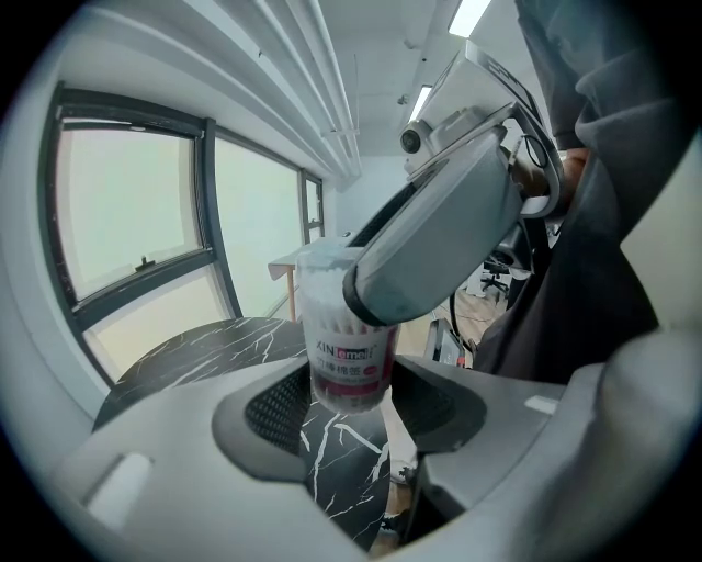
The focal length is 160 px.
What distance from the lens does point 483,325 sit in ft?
4.920

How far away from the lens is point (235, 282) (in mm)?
1178

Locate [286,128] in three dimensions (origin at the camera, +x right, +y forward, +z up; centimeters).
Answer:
(-58.0, 115.0, 132.6)

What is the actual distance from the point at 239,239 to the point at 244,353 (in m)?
1.143

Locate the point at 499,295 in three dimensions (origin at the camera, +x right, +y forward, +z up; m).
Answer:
(2.314, 2.052, -0.325)

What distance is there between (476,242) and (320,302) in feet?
0.204

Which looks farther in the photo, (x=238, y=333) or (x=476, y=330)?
(x=476, y=330)

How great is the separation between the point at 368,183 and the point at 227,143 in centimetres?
344.3

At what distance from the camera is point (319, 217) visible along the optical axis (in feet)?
10.840

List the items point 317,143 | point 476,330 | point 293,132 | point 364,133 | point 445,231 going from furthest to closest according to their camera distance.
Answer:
point 364,133
point 317,143
point 476,330
point 293,132
point 445,231

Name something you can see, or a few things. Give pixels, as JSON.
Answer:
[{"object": "clear cotton swab container", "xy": [351, 357]}]

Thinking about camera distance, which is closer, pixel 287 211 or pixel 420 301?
pixel 420 301

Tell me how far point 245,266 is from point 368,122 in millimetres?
4206

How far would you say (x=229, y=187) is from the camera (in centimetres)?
103.1

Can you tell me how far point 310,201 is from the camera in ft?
9.173

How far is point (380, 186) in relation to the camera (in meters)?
3.792

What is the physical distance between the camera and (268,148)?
4.425ft

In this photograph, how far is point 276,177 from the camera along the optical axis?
1.683 m
